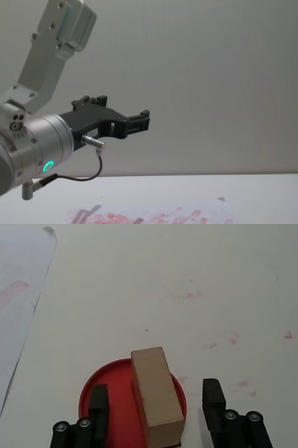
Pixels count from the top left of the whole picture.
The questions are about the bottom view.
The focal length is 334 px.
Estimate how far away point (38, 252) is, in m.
0.293
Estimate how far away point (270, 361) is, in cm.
23.0
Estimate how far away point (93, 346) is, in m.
0.233
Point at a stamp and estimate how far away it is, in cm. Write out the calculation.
Location: (156, 397)
Edges: (147, 349), (168, 447)
Size in pixels = sqrt((168 - 147)**2 + (447 - 349)**2) = 100 px
Real size ~ 5.1 cm
Distance = focal length * real size / size in pixels = 334 * 5.1 / 100 = 17.0 cm
